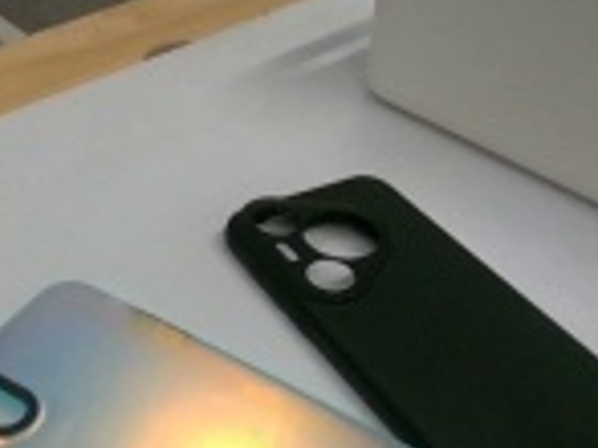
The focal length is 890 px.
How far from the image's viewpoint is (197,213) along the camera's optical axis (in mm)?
362

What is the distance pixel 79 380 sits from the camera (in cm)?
27.2

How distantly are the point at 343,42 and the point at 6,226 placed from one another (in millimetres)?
236

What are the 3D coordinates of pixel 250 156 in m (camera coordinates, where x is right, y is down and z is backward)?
(-0.023, -0.030, -0.401)

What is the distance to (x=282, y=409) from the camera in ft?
0.89

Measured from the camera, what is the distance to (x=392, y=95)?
1.434 ft

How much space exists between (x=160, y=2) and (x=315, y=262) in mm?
303

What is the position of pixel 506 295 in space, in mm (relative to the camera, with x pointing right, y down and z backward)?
(71, 25, -332)

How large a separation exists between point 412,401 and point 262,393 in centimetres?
4.7

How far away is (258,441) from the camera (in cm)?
26.2

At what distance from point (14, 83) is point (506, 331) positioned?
0.29 m

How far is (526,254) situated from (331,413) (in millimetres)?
130

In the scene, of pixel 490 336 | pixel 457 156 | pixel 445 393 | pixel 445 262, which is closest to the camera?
pixel 445 393

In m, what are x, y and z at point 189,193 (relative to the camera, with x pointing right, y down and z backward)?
(-0.047, -0.013, -0.373)

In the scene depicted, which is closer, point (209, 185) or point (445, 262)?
point (445, 262)

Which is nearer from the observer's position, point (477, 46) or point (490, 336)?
point (490, 336)

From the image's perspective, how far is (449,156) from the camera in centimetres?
41.9

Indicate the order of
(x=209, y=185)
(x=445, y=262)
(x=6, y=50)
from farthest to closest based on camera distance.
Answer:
(x=6, y=50)
(x=209, y=185)
(x=445, y=262)

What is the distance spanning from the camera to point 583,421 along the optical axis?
0.953 ft

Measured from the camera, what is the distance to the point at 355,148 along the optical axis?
1.361 ft

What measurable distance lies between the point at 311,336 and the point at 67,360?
8.5 cm

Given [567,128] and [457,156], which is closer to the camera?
[567,128]

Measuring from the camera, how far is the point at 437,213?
1.254 ft
